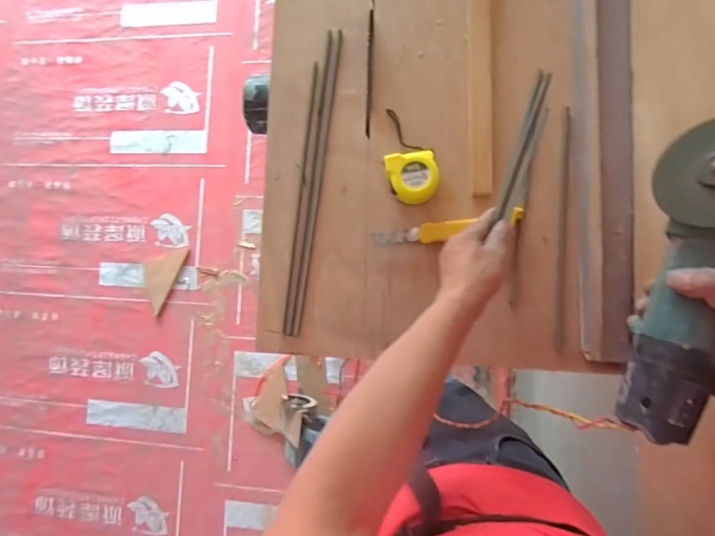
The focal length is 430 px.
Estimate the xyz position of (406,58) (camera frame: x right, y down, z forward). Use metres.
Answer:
(0.072, -0.312, 0.643)

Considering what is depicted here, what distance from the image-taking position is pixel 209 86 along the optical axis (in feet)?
4.888

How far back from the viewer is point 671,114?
550 millimetres

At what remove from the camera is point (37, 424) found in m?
1.515

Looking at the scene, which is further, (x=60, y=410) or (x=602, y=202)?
(x=60, y=410)

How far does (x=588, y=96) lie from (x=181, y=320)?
1374 mm

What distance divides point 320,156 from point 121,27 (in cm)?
139.7

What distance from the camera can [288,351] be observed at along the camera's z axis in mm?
632

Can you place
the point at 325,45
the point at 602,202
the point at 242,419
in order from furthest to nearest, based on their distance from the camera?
the point at 242,419, the point at 325,45, the point at 602,202

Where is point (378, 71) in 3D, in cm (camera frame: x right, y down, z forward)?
(2.9, -29.6, 64.5)

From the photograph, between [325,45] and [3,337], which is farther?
[3,337]

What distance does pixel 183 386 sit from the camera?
1.506m

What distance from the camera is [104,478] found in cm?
150.6

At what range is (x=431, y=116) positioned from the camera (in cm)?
62.8

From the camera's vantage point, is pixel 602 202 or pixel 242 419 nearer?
pixel 602 202

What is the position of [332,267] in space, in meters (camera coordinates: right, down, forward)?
(-0.038, -0.002, 0.633)

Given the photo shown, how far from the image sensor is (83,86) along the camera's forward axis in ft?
4.973

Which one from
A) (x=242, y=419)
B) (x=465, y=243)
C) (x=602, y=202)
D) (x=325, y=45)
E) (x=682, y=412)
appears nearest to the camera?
(x=682, y=412)

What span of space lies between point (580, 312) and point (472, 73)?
0.366 m

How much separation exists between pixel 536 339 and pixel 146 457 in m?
1.456

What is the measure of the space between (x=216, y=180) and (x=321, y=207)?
988mm

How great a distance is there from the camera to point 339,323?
0.628 meters

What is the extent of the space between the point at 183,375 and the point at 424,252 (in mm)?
1221
